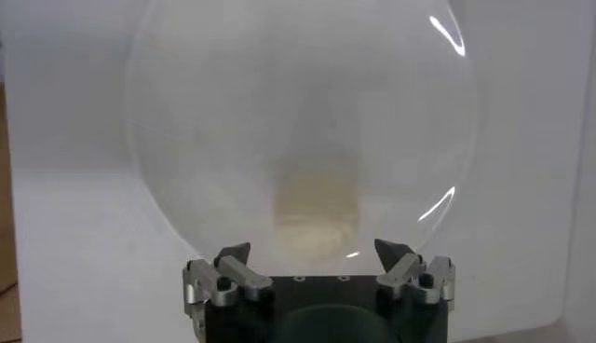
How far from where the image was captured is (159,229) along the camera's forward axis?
0.259 metres

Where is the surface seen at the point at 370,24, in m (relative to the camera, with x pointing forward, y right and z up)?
(0.281, 0.064, 0.140)

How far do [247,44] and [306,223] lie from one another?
0.167m

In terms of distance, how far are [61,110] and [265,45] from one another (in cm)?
16.8

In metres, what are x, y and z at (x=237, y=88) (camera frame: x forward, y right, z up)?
(0.260, -0.053, 0.075)

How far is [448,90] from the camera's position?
30.1 cm

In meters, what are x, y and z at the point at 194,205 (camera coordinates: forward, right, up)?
(0.262, -0.091, -0.024)

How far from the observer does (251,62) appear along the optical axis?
0.261 metres

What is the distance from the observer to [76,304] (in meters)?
0.249

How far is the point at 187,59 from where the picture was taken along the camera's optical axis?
0.242 meters

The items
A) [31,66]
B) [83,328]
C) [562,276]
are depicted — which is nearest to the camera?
[31,66]

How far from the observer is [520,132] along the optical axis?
35.0 centimetres

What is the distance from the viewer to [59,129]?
23.4 centimetres

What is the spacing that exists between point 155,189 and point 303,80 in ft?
0.512

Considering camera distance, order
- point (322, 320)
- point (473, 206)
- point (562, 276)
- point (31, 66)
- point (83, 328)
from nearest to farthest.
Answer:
point (322, 320), point (31, 66), point (83, 328), point (473, 206), point (562, 276)

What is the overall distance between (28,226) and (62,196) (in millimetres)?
33

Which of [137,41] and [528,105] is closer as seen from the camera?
[137,41]

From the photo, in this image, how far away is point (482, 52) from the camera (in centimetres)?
32.4

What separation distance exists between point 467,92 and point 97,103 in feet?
1.092

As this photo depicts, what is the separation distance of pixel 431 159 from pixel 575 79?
0.219 m

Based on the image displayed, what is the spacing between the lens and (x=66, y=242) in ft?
0.798

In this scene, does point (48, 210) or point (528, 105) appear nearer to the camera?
point (48, 210)

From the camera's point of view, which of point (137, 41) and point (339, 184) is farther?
point (339, 184)
